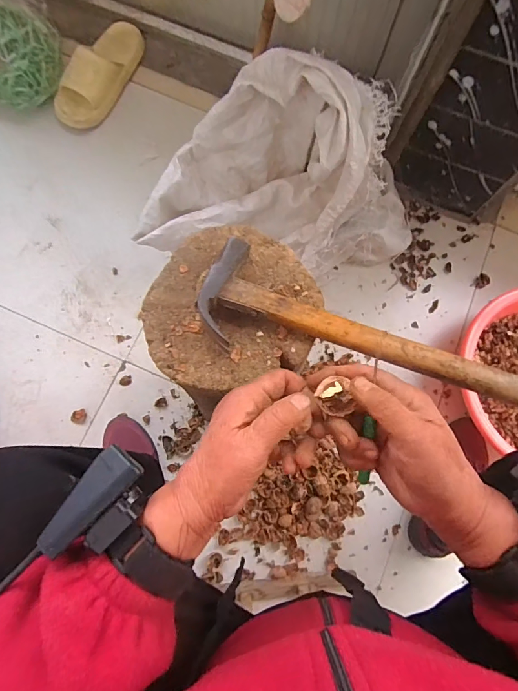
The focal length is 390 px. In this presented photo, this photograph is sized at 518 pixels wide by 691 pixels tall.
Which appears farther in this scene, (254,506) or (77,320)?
(77,320)

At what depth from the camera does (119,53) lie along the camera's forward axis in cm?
90.5

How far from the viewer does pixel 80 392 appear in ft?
2.483

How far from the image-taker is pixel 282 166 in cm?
66.6

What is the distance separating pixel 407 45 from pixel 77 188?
0.720 meters

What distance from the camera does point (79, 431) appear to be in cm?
73.9

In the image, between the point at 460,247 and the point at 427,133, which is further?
the point at 460,247

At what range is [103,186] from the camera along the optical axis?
0.853 metres

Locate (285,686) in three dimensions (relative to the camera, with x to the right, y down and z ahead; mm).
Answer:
(14, 174, 200)

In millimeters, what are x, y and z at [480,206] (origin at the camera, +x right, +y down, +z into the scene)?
(472, -296, 837)

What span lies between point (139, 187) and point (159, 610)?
32.49 inches

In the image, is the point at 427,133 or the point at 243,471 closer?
the point at 243,471

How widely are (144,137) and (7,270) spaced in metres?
0.420

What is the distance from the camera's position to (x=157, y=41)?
3.082ft

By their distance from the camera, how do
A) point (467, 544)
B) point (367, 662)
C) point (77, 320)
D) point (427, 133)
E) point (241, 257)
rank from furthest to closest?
1. point (77, 320)
2. point (427, 133)
3. point (241, 257)
4. point (467, 544)
5. point (367, 662)

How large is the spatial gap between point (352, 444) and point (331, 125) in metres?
0.408

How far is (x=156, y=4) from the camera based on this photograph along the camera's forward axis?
0.906 metres

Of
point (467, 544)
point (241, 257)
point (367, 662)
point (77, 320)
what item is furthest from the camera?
point (77, 320)

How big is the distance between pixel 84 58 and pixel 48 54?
71mm

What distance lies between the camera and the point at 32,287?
807mm

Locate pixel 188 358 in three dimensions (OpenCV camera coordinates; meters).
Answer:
(-0.061, 0.011, 0.337)

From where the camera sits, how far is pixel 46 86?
0.849 meters

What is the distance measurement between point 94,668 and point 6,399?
0.673 metres
